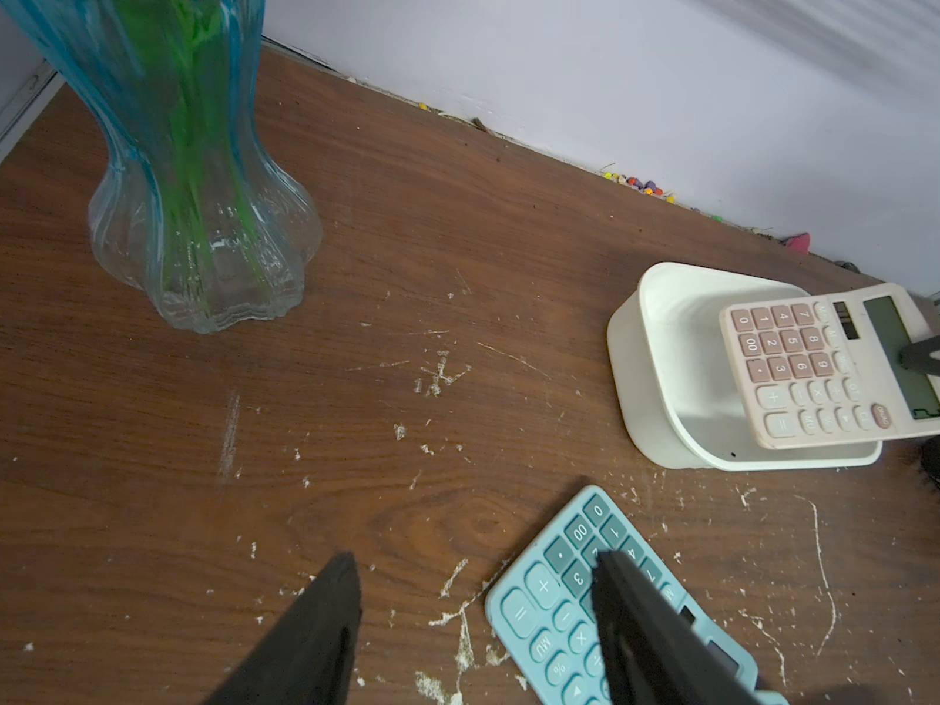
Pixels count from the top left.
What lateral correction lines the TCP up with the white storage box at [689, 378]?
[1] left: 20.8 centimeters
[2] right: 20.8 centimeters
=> [2] right: 20.8 centimeters
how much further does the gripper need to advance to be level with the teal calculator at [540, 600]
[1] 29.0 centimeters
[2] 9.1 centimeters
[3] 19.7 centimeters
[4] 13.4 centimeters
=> [2] 9.1 centimeters
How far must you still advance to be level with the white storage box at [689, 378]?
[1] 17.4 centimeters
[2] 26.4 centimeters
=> [2] 26.4 centimeters
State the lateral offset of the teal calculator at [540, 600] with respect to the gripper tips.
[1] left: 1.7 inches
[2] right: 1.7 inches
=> [2] right: 1.7 inches
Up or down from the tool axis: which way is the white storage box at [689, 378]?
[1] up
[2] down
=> [2] down
